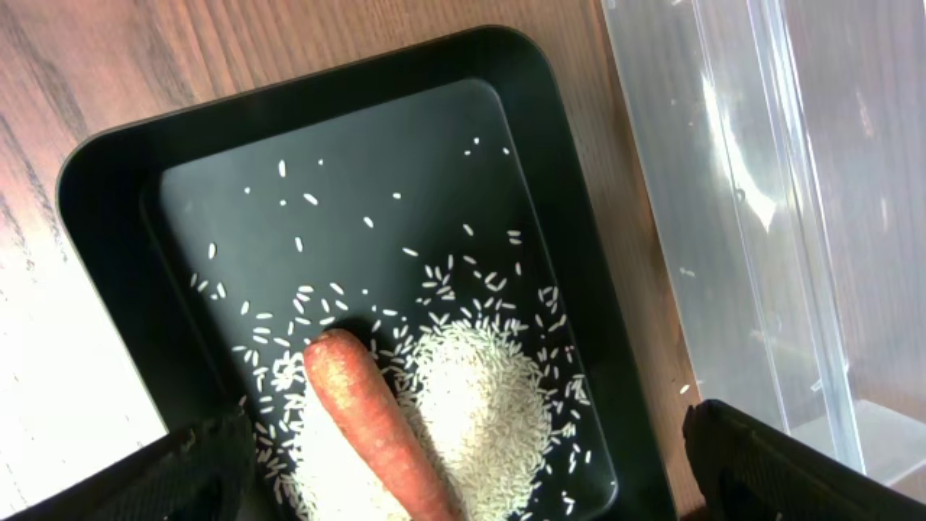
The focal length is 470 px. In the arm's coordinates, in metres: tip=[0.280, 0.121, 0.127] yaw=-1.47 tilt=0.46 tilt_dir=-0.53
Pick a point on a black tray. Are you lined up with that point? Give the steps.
Black tray: pixel (371, 125)
Spot straight below the gripper: (385, 306)
Offset right in the image ~ -0.007 m
Offset up in the image ~ 0.084 m
Image right, in the arm's axes = (cos(yaw), sin(yaw)) = (cos(-1.47), sin(-1.47)) = (0.101, -0.995)
Image up, in the arm's axes = (-sin(yaw), cos(yaw)) = (0.995, 0.101)
Move = offset right * image right + offset up * image up = -0.007 * (0.101, -0.995) + 0.084 * (0.995, 0.101) = (0.083, 0.015) m
New position = tip + move = (0.280, 0.121) + (0.083, 0.015) = (0.363, 0.136) m
Length of the move = sqrt(0.083**2 + 0.015**2) = 0.084 m
Lined up (within 0.02 m)? 0.084 >= 0.02, so no
